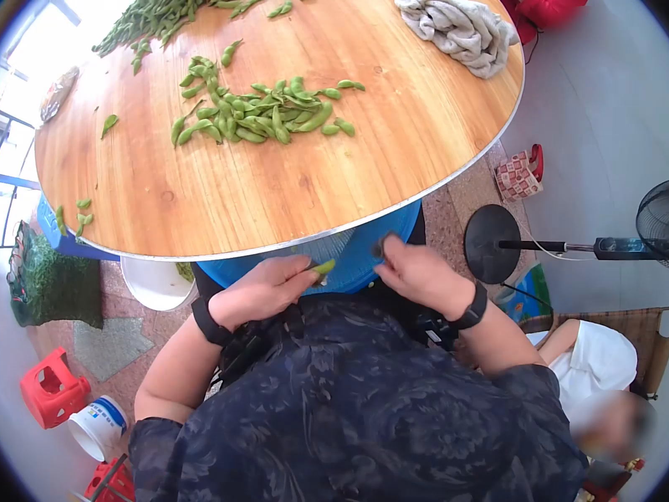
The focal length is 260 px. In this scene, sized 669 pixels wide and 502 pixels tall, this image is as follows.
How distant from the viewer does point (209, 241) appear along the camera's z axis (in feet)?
0.828

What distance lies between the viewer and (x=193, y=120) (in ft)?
0.799

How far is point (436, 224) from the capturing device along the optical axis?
1.048 metres

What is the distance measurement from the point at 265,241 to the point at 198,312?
0.389ft

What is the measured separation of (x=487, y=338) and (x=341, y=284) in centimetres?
27.0

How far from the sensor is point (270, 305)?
27.6 centimetres

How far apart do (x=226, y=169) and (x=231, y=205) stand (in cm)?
4.1

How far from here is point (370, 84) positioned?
0.865ft

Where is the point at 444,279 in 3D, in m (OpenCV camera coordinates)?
(0.137, 0.035, 0.299)

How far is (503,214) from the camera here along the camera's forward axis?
1095 millimetres

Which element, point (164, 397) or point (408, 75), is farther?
point (408, 75)

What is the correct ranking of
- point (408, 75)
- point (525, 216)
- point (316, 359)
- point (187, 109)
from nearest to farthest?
1. point (316, 359)
2. point (187, 109)
3. point (408, 75)
4. point (525, 216)

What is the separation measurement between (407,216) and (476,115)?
213 mm

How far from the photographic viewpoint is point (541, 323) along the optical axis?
69.7cm

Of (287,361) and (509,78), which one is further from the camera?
(509,78)

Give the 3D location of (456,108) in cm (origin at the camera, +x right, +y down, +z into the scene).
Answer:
(16.2, -19.2, 27.7)

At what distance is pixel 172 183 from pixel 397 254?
28.9 centimetres

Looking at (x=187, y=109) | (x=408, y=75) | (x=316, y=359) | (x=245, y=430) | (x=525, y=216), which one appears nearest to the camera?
(x=245, y=430)

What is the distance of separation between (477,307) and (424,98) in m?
0.278

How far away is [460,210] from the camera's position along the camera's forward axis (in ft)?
3.500

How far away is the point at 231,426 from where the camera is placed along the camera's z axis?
16.1cm

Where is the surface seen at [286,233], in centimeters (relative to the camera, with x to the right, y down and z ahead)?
(-4.9, -1.8, 26.1)

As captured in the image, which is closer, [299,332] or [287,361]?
[287,361]
